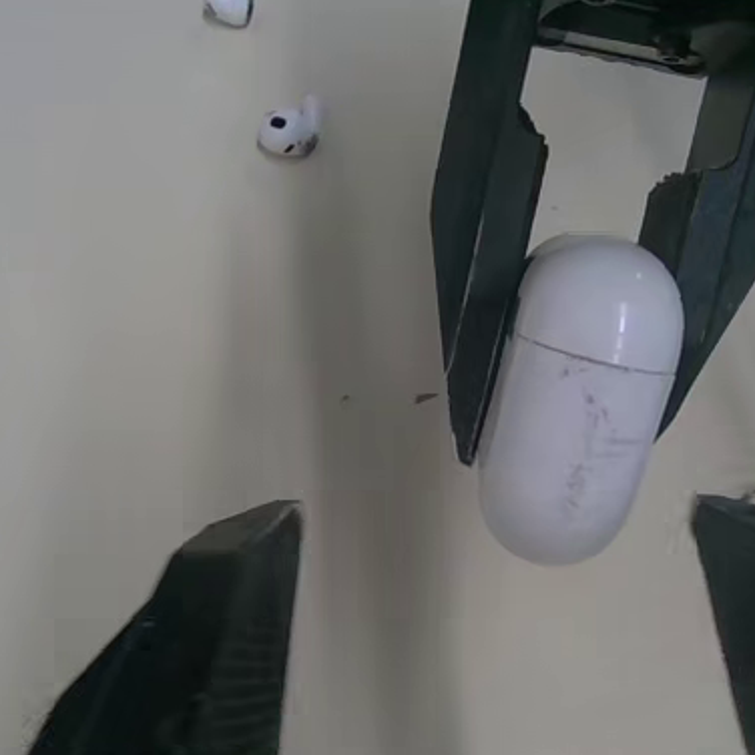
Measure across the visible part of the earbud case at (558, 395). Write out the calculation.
Real span ≈ 2.1 cm
Edge pixels: (497, 380), (660, 422)
Apparent span = √((660 - 497)² + (422 - 380)²) = 168 px
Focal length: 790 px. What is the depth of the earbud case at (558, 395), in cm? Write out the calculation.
Distance from the camera = focal length × real span / apparent span = 790 × 2.1 / 168 = 9.9 cm
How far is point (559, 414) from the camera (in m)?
0.095
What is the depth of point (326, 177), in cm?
26.0
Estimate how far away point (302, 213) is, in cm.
25.2
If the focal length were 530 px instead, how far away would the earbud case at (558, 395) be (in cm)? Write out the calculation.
Distance from the camera = focal length × real span / apparent span = 530 × 2.1 / 168 = 6.6 cm
